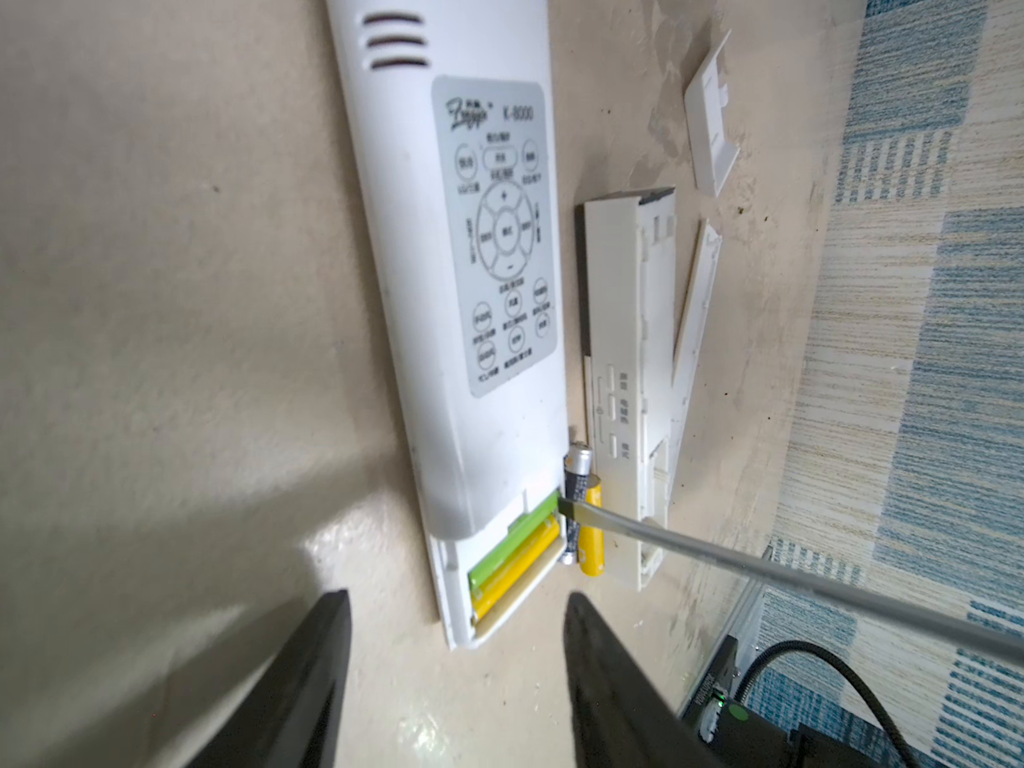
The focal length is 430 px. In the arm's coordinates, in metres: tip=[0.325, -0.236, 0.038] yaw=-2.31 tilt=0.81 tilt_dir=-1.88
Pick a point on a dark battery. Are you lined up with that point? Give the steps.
Dark battery: pixel (576, 485)
Going straight down, the gripper lands at: (386, 571)
Offset right in the picture ≈ 0.078 m
Offset up in the picture ≈ 0.002 m
Picture right, in the arm's axes = (cos(yaw), sin(yaw)) = (cos(-2.31), sin(-2.31)) = (-0.674, -0.739)
Picture up, in the arm's axes = (-sin(yaw), cos(yaw)) = (0.739, -0.674)
Move = offset right × picture right + offset up × picture up = 0.078 × (-0.674, -0.739) + 0.002 × (0.739, -0.674) = (-0.051, -0.059) m
Target = tip + move = (0.325, -0.236) + (-0.051, -0.059) = (0.274, -0.295) m
Distance to move = √((-0.051)² + (-0.059)²) = 0.078 m
Lined up (within 0.02 m)? 0.078 ≥ 0.02, so no
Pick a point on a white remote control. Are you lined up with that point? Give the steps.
White remote control: pixel (463, 266)
Going straight down, the gripper lands at: (386, 571)
Offset right in the picture ≈ 0.005 m
Offset up in the picture ≈ 0.071 m
Picture right, in the arm's axes = (cos(yaw), sin(yaw)) = (cos(-2.31), sin(-2.31)) = (-0.674, -0.739)
Picture up, in the arm's axes = (-sin(yaw), cos(yaw)) = (0.739, -0.674)
Move = offset right × picture right + offset up × picture up = 0.005 × (-0.674, -0.739) + 0.071 × (0.739, -0.674) = (0.049, -0.052) m
Target = tip + move = (0.325, -0.236) + (0.049, -0.052) = (0.374, -0.288) m
Distance to move = √(0.049² + (-0.052)²) = 0.071 m
Lined up (within 0.02 m)? 0.071 ≥ 0.02, so no
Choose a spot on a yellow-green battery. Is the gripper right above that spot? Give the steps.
Yellow-green battery: pixel (518, 532)
Going straight down, the gripper lands at: (386, 571)
Offset right in the picture ≈ 0.036 m
Offset up in the picture ≈ 0.002 m
Picture right, in the arm's axes = (cos(yaw), sin(yaw)) = (cos(-2.31), sin(-2.31)) = (-0.674, -0.739)
Picture up, in the arm's axes = (-sin(yaw), cos(yaw)) = (0.739, -0.674)
Move = offset right × picture right + offset up × picture up = 0.036 × (-0.674, -0.739) + 0.002 × (0.739, -0.674) = (-0.023, -0.028) m
Target = tip + move = (0.325, -0.236) + (-0.023, -0.028) = (0.302, -0.264) m
Distance to move = √((-0.023)² + (-0.028)²) = 0.036 m
Lined up (within 0.02 m)? 0.036 ≥ 0.02, so no
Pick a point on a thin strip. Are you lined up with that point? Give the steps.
Thin strip: pixel (694, 319)
Going straight down, the gripper lands at: (386, 571)
Offset right in the picture ≈ 0.201 m
Offset up in the picture ≈ 0.054 m
Picture right, in the arm's axes = (cos(yaw), sin(yaw)) = (cos(-2.31), sin(-2.31)) = (-0.674, -0.739)
Picture up, in the arm's axes = (-sin(yaw), cos(yaw)) = (0.739, -0.674)
Move = offset right × picture right + offset up × picture up = 0.201 × (-0.674, -0.739) + 0.054 × (0.739, -0.674) = (-0.096, -0.185) m
Target = tip + move = (0.325, -0.236) + (-0.096, -0.185) = (0.229, -0.421) m
Distance to move = √((-0.096)² + (-0.185)²) = 0.208 m
Lined up (within 0.02 m)? 0.208 ≥ 0.02, so no
